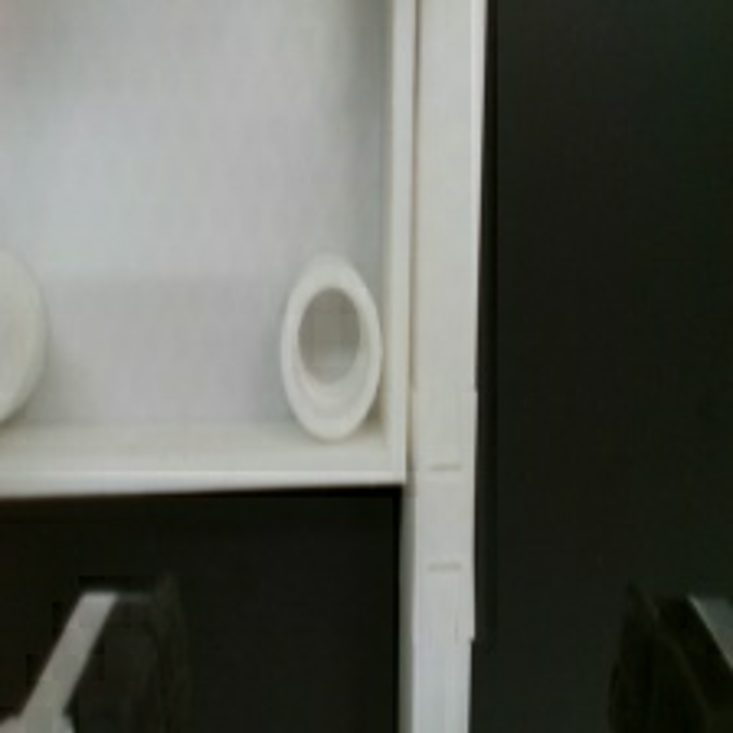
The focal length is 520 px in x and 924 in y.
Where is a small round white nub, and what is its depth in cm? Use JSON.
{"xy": [332, 322], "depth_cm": 19.0}
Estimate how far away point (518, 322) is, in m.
0.202
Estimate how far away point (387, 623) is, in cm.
20.8
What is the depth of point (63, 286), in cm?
18.1
